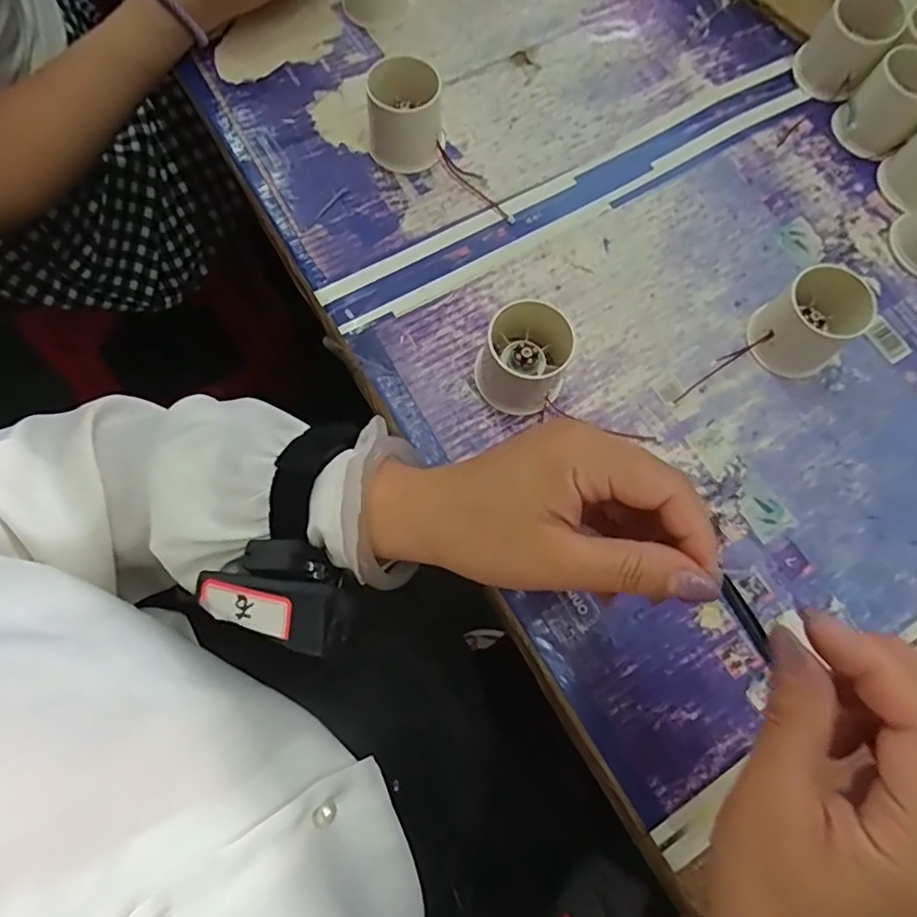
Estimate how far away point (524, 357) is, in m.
0.334
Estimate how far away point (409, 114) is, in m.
0.381
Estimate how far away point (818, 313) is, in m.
0.339
